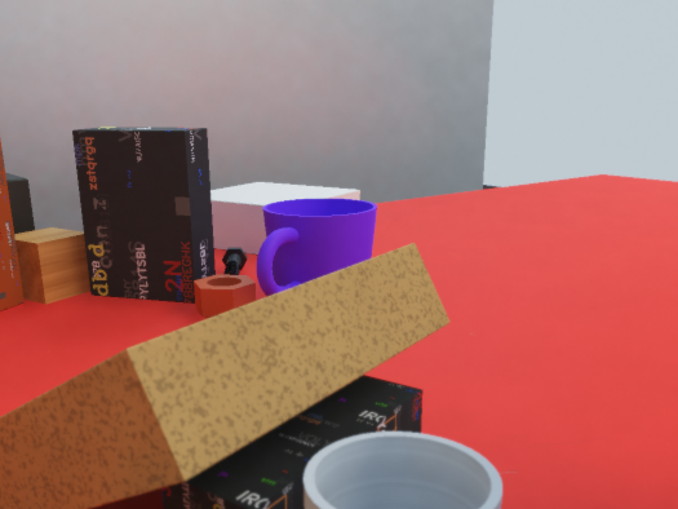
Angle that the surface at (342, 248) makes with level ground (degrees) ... 84
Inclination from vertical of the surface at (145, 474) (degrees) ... 0
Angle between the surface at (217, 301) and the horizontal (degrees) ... 90
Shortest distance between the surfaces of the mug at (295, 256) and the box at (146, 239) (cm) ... 4.3
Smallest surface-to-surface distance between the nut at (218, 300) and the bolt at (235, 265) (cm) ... 2.8
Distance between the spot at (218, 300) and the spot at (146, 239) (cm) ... 7.9
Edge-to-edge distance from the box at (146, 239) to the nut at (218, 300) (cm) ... 0.8
